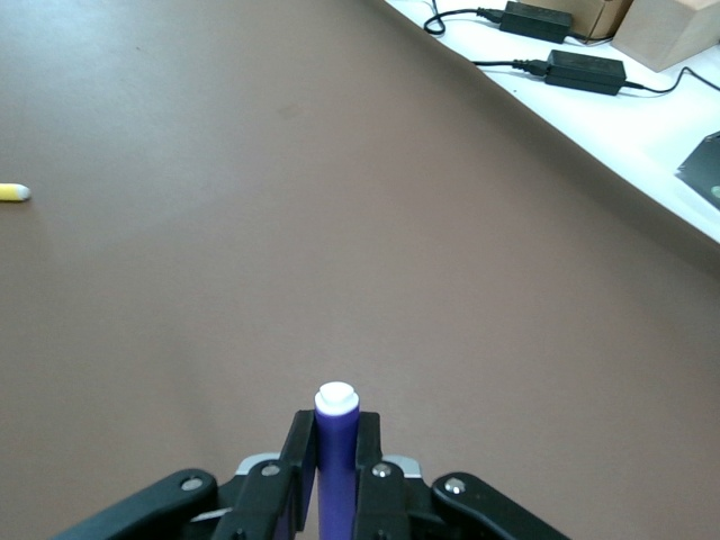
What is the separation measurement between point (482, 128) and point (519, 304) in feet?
0.83

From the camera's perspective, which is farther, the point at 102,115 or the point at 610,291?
the point at 102,115

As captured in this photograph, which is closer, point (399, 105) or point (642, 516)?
point (642, 516)

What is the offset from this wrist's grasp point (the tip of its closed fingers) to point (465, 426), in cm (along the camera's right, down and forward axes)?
(9.0, 5.6, 17.5)

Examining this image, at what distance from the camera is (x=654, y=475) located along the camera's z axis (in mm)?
326

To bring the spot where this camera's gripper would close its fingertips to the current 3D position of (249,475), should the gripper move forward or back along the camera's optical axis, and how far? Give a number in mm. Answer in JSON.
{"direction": "back", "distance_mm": 49}

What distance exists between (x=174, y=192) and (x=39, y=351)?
0.633ft

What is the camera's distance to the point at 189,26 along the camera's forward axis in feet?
2.10

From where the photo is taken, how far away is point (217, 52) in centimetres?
60.7

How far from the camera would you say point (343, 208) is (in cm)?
45.8

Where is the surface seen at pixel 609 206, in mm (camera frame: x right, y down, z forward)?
(273, -76, 481)

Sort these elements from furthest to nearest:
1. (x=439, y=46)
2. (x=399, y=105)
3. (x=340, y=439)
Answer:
(x=439, y=46)
(x=399, y=105)
(x=340, y=439)

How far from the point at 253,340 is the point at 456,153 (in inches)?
12.57

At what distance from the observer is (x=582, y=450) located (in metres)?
0.33

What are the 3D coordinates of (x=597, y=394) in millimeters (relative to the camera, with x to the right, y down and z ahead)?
(195, 99, 359)

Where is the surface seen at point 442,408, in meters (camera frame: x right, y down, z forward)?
(0.063, 0.107, 0.346)

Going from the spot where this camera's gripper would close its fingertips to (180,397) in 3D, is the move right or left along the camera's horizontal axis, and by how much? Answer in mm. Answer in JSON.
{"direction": "left", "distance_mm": 133}

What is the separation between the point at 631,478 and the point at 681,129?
483 millimetres

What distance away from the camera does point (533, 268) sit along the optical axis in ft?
1.41

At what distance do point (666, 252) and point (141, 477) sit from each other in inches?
20.50

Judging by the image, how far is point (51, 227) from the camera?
1.388 feet

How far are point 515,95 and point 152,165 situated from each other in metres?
0.48

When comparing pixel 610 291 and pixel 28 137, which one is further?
pixel 28 137

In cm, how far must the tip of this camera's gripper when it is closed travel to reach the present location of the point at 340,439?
2.0

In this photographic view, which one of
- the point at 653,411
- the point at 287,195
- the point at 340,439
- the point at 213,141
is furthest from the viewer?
the point at 213,141

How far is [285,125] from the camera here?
20.75 inches

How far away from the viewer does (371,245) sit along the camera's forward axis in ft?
1.42
